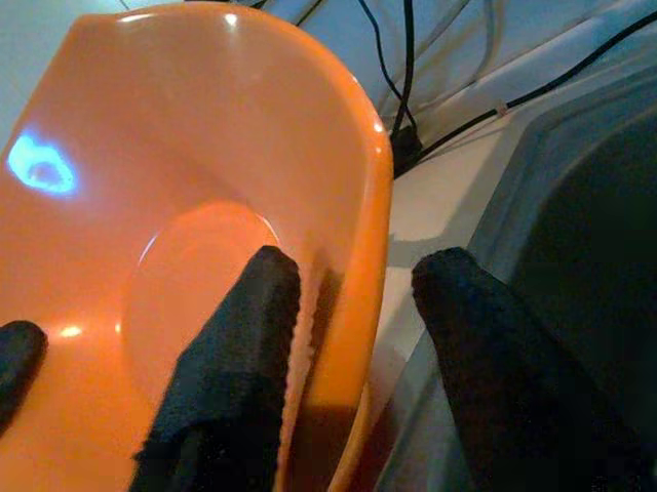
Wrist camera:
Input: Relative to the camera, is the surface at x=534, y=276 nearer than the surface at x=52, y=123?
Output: no
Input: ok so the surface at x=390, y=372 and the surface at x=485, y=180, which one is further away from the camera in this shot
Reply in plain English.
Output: The surface at x=485, y=180, it's more distant.
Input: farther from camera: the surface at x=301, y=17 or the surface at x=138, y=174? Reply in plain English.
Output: The surface at x=301, y=17 is further away.
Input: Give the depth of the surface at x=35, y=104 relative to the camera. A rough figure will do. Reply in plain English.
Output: I'd estimate 7 inches.
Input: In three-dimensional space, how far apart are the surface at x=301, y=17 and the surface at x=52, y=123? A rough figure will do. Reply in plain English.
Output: 13 inches
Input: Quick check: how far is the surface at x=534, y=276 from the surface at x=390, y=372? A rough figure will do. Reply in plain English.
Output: It comes to 4 inches.
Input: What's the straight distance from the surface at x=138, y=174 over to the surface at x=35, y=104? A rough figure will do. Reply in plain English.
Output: Around 2 inches.
